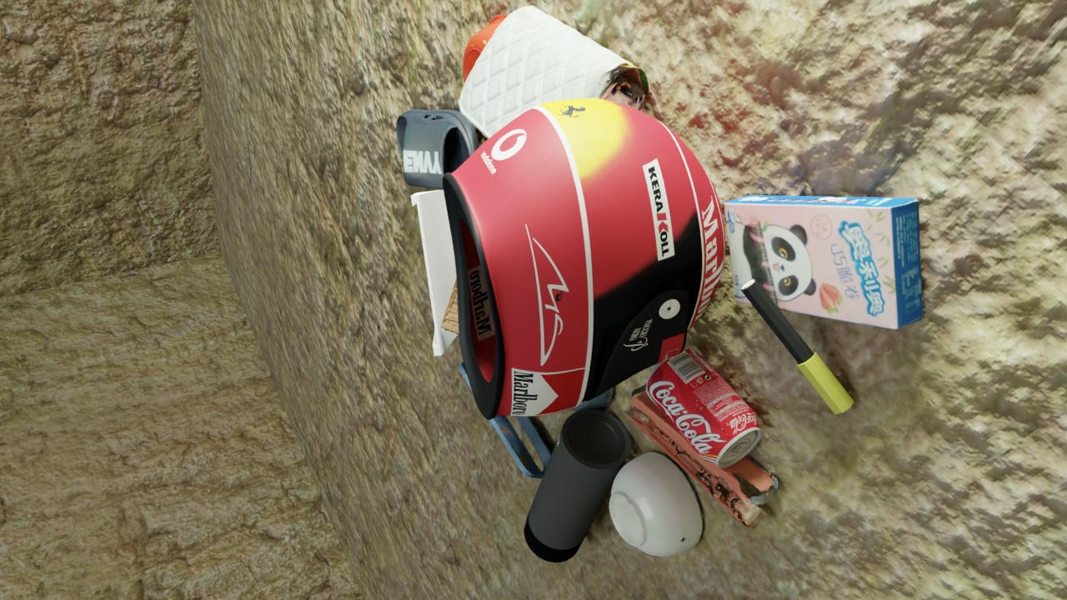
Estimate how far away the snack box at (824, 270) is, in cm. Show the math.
Edges: (729, 257), (921, 261)
Physical span across the view ≈ 14.5 cm
Apparent span = √((921 − 729)² + (261 − 257)²) = 192 px
Focal length ≈ 760 px
Distance = focal length × physical span / apparent span = 760 × 14.5 / 192 = 57.4 cm
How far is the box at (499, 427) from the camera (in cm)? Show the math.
Edges: (461, 363), (534, 478)
Physical span across the view ≈ 19.8 cm
Apparent span = √((534 − 461)² + (478 − 363)²) = 136 px
Distance = focal length × physical span / apparent span = 760 × 19.8 / 136 = 110.6 cm
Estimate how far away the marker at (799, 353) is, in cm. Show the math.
Edges: (746, 282), (846, 410)
Physical span across the view ≈ 12.8 cm
Apparent span = √((846 − 746)² + (410 − 282)²) = 162 px
Distance = focal length × physical span / apparent span = 760 × 12.8 / 162 = 60.0 cm
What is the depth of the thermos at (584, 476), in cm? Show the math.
Edges: (610, 412), (538, 556)
Physical span across the view ≈ 20.4 cm
Apparent span = √((610 − 538)² + (556 − 412)²) = 161 px
Distance = focal length × physical span / apparent span = 760 × 20.4 / 161 = 96.3 cm
